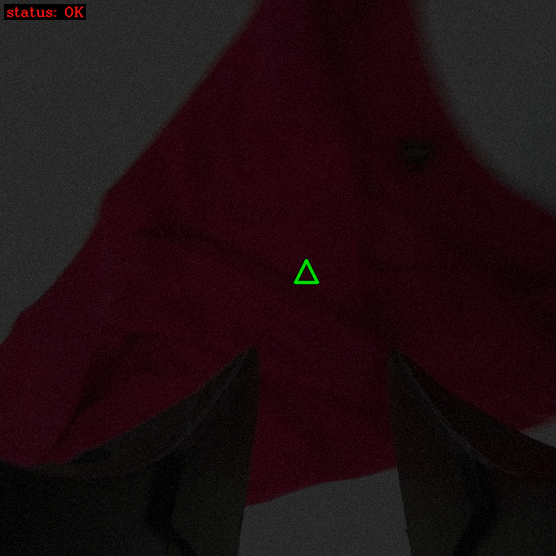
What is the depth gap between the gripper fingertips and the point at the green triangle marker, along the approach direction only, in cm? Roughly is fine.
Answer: About 8 cm.
